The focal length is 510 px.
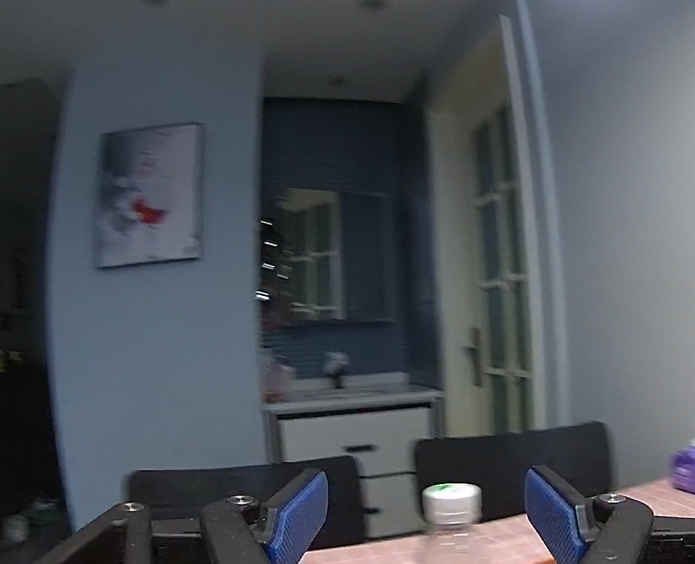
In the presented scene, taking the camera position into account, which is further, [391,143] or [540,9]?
[391,143]

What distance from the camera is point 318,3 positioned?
72.89 inches

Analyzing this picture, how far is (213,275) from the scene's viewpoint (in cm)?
200.2

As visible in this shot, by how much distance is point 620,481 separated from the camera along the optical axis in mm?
1045

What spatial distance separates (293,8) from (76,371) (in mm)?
1690

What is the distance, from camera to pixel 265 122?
2672 mm

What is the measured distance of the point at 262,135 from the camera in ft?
8.713

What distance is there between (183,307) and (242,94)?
0.952 metres

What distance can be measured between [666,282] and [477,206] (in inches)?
48.14

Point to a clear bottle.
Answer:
[451,541]

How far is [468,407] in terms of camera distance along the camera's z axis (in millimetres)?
2110

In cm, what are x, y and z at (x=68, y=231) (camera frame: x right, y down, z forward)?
(-117.8, -24.8, 190.6)

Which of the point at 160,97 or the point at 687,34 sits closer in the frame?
the point at 687,34

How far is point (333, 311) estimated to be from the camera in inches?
103.62

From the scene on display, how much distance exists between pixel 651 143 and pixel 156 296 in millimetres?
1775

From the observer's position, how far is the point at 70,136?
76.53 inches

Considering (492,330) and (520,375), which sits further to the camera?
(492,330)

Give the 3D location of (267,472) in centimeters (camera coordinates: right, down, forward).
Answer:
(-13.7, 30.5, 78.5)
